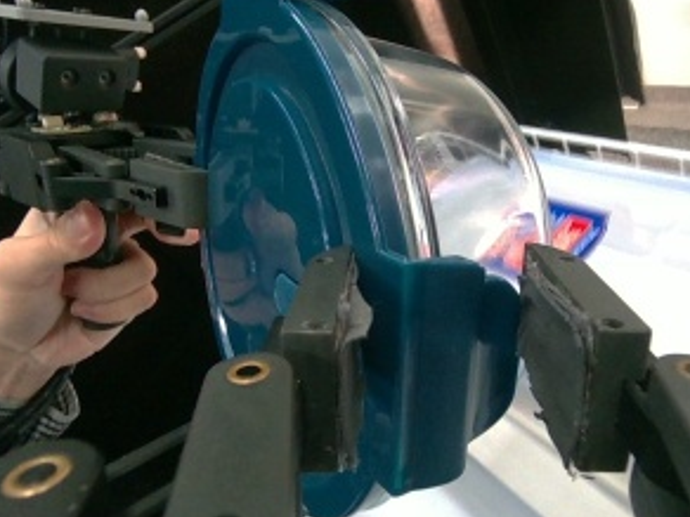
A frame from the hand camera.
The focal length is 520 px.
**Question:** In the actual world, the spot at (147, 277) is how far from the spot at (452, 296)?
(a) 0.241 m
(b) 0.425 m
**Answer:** a

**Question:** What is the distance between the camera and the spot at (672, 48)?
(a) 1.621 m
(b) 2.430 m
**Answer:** a

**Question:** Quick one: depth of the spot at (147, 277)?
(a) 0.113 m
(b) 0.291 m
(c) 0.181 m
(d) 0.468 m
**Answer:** b

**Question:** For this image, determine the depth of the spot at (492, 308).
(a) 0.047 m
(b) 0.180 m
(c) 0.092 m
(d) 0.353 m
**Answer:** c

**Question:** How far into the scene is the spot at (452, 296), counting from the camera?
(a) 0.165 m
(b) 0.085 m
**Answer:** b

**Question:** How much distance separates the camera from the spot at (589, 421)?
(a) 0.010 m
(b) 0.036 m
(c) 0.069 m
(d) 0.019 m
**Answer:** c

